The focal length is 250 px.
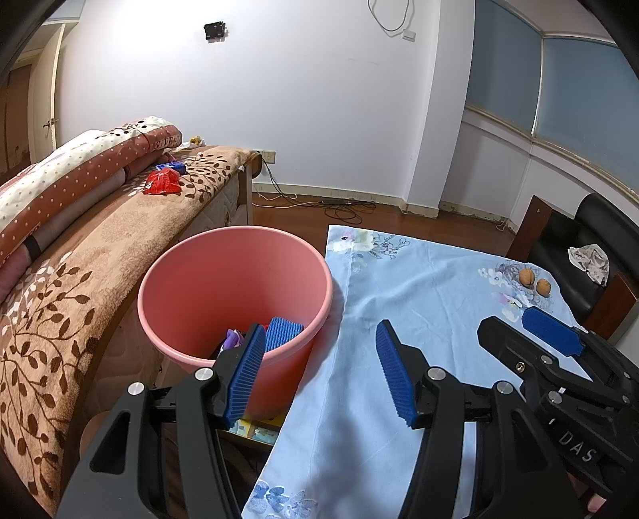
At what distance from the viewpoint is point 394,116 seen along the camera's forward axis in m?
1.42

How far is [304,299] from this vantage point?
327 mm

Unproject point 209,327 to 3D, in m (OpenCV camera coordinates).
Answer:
(-0.174, 0.102, 0.351)

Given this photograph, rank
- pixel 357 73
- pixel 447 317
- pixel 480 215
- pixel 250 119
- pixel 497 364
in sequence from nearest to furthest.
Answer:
1. pixel 497 364
2. pixel 447 317
3. pixel 357 73
4. pixel 250 119
5. pixel 480 215

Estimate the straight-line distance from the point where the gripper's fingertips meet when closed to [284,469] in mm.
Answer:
130

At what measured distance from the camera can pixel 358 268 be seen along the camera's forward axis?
343mm

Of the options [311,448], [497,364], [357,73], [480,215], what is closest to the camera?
[311,448]

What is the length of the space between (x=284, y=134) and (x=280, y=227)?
0.69 metres

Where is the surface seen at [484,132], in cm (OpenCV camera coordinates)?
(136.3, -108.0, 148.4)

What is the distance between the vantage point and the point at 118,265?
27.5cm

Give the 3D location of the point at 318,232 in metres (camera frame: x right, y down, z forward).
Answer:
(-0.007, -0.171, 1.393)

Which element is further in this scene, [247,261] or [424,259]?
[424,259]

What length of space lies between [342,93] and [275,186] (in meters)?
0.82

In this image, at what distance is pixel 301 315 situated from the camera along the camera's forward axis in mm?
355

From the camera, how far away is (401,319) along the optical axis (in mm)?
283

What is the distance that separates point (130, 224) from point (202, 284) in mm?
207

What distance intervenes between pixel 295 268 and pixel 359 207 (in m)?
1.48

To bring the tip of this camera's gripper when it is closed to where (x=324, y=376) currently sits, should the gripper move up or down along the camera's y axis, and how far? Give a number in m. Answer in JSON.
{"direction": "down", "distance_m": 0.068}

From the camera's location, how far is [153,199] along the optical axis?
430 mm

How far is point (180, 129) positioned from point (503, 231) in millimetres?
2912

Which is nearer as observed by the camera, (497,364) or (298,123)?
(497,364)

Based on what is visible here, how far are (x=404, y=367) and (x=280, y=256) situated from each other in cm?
27.7

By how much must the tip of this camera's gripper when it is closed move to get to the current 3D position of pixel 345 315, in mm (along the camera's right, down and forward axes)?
(27, 22, 132)

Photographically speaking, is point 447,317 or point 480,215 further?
point 480,215

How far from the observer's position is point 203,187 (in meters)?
0.54

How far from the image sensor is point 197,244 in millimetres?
312

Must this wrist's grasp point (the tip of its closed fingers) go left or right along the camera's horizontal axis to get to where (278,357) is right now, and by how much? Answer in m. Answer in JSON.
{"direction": "left", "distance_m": 0.033}
